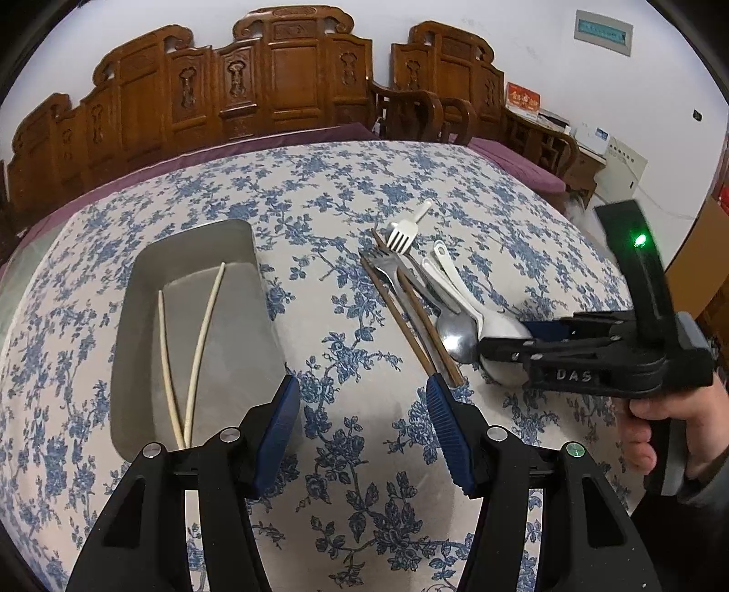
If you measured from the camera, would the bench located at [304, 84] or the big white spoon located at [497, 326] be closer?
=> the big white spoon
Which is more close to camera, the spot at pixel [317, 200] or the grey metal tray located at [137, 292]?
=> the grey metal tray located at [137, 292]
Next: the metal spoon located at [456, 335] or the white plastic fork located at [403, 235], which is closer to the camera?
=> the metal spoon
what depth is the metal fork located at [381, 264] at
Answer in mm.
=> ~264 mm
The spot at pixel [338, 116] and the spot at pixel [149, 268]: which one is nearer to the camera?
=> the spot at pixel [149, 268]
